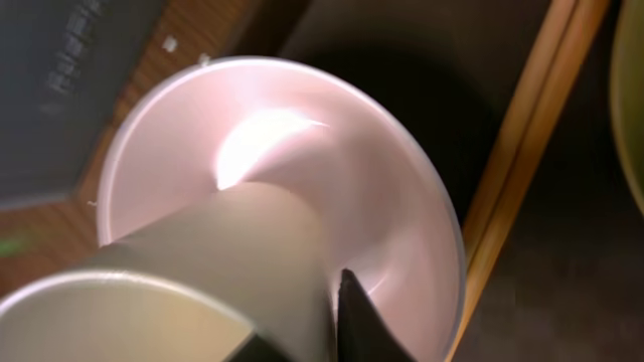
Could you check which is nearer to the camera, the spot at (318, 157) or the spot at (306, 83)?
the spot at (306, 83)
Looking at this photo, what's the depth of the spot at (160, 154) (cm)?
11.4 cm
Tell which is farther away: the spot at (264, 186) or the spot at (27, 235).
the spot at (27, 235)
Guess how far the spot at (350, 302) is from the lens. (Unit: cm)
7.3 cm
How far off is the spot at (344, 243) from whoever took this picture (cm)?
13.2 cm
